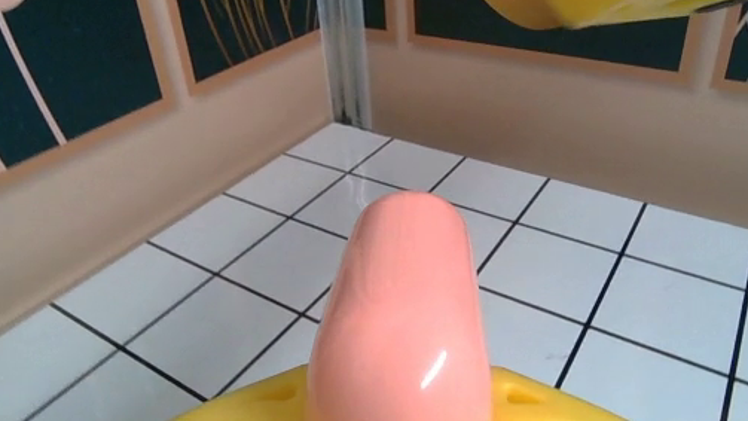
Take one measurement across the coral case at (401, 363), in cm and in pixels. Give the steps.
Actual size ≈ 2.0 cm
Edge pixels: (309, 366), (488, 361)
Apparent size = √((488 − 309)² + (366 − 361)²) = 179 px
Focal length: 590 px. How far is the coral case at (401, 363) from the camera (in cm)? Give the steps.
Depth = focal length × actual size / apparent size = 590 × 2.0 / 179 = 6.6 cm
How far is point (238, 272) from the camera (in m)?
0.53
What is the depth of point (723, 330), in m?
0.44
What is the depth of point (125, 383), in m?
0.42
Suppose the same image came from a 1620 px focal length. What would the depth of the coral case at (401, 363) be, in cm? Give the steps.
Depth = focal length × actual size / apparent size = 1620 × 2.0 / 179 = 18.1 cm
